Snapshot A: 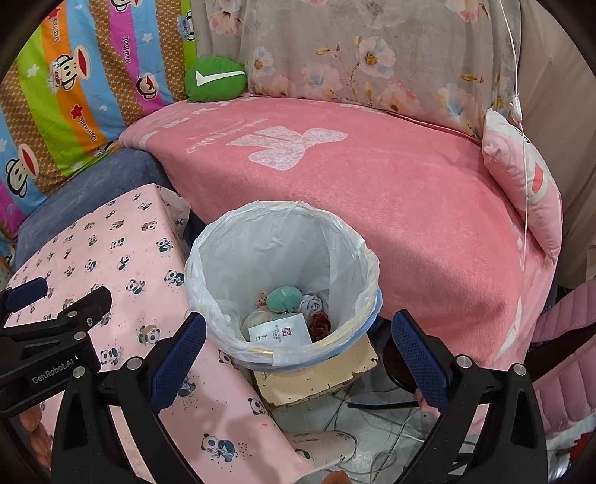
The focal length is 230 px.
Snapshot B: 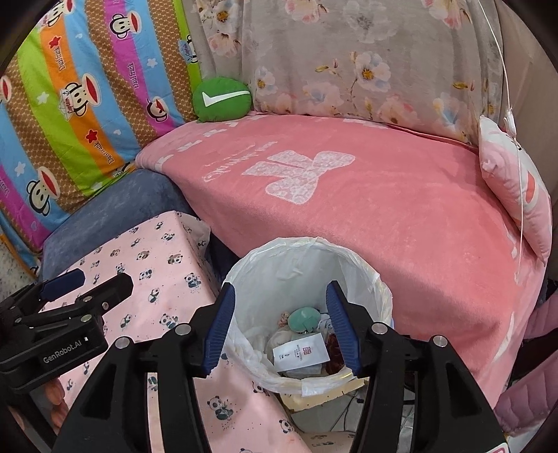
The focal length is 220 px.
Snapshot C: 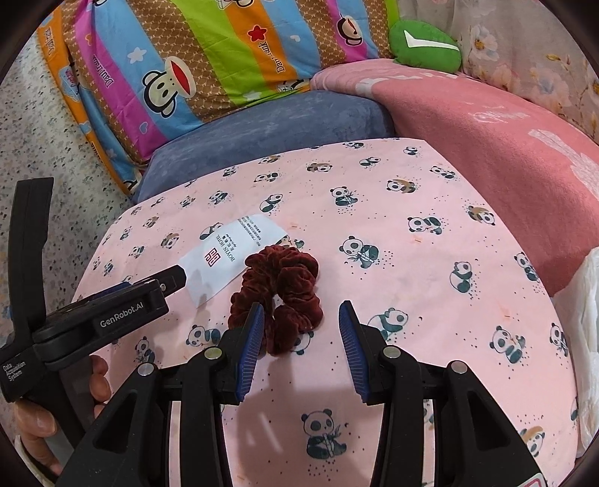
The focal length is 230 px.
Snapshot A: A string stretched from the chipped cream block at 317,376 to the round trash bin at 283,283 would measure 0.213 m.
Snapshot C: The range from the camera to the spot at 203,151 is 0.485 m.
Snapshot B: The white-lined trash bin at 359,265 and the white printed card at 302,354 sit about 0.221 m from each other.
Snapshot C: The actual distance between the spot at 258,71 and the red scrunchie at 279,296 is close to 0.837 m.
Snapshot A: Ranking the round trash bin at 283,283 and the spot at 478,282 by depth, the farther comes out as the round trash bin at 283,283.
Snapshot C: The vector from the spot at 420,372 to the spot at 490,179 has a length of 0.421 m.
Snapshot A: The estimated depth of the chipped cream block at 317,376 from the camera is 0.425 m.
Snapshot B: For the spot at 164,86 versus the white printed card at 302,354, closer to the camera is the white printed card at 302,354.
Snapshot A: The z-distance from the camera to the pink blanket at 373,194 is 0.370 m.
